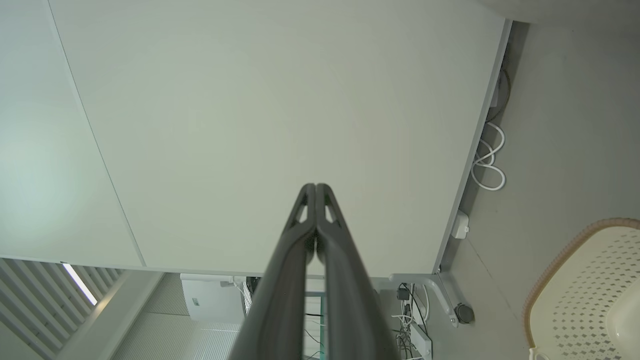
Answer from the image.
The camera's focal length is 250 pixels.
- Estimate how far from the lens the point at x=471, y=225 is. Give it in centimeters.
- Approx. 84.9 cm
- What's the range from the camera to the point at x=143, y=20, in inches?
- Approx. 23.0 in
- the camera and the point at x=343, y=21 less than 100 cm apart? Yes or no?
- Yes
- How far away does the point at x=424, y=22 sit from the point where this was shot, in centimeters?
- Approx. 58.4 cm
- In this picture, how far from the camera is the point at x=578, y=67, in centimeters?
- Approx. 47.4 cm
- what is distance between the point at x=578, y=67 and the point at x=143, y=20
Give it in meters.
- Approx. 0.989 m
